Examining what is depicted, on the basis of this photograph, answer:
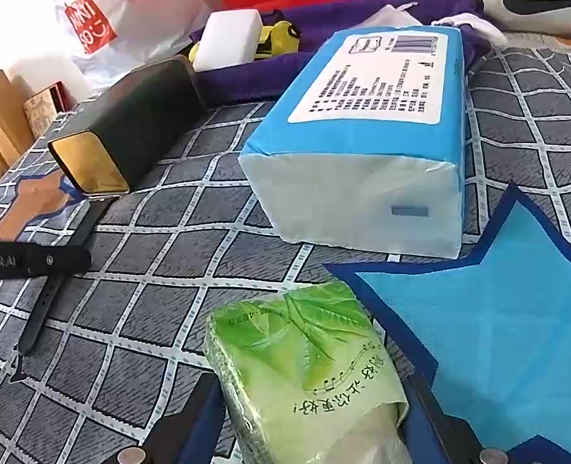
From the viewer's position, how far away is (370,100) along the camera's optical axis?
158 mm

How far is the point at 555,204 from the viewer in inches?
6.37

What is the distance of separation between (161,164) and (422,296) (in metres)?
0.233

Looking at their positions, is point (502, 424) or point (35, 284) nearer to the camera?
point (502, 424)

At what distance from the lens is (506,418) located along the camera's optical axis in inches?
3.95

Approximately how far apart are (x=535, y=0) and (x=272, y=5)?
0.327 m

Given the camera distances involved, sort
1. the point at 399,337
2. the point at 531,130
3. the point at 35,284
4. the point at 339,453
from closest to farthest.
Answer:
1. the point at 339,453
2. the point at 399,337
3. the point at 531,130
4. the point at 35,284

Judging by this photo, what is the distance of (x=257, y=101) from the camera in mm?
328

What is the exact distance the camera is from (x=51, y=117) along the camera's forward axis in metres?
0.825

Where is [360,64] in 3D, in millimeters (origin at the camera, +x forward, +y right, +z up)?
(190, 38, 90)

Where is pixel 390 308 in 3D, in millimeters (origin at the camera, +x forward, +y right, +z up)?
(147, 42, -30)

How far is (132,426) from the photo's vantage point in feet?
0.470

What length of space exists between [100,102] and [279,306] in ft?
0.860

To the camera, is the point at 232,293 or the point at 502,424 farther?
the point at 232,293

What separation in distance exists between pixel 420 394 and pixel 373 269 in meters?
0.077

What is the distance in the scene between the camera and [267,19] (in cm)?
40.4

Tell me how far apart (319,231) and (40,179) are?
14.50 inches

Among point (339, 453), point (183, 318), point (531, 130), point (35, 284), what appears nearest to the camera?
point (339, 453)

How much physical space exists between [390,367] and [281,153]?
90mm

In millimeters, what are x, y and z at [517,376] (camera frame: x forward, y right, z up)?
(109, 80, -48)

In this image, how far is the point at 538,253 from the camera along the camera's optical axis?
14.4 centimetres

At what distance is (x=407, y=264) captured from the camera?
0.529 feet

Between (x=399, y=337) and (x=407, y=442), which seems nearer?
(x=407, y=442)
